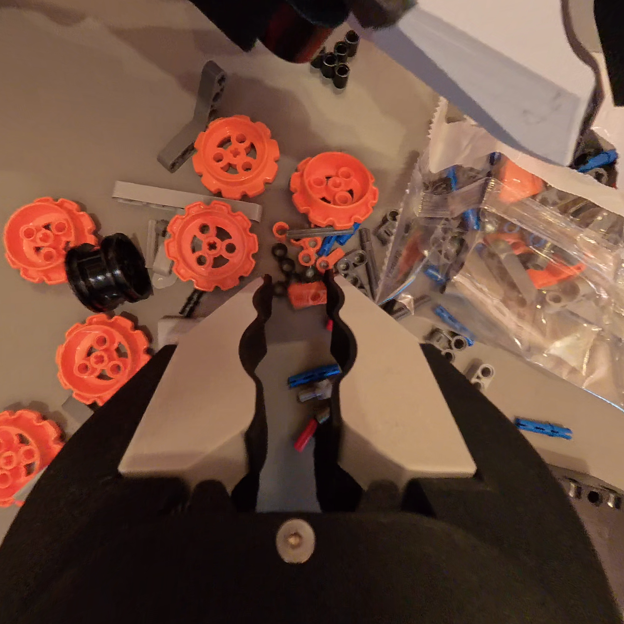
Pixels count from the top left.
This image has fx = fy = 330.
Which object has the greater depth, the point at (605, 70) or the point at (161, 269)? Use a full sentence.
Of the pair the point at (605, 70) and the point at (161, 269), the one farther out is the point at (161, 269).
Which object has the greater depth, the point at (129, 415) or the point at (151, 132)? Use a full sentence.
Of the pair the point at (129, 415) and the point at (151, 132), the one farther out is the point at (151, 132).
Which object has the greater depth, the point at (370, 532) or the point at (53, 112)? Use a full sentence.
Of the pair the point at (370, 532) and the point at (53, 112), the one farther out is the point at (53, 112).
